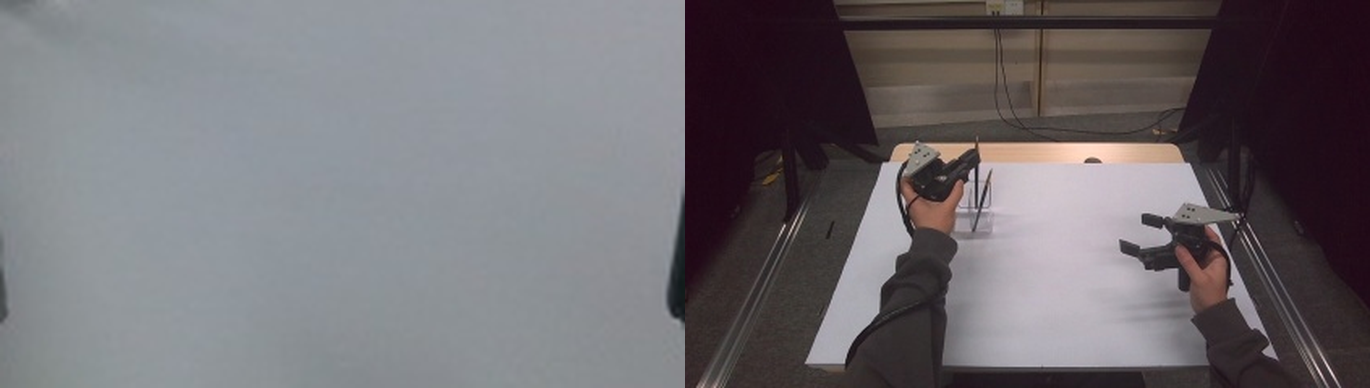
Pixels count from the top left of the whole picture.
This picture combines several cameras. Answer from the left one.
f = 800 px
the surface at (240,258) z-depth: 24 cm
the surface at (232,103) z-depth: 29 cm
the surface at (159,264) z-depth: 24 cm
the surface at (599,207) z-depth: 24 cm
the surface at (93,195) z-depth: 26 cm
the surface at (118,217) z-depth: 25 cm
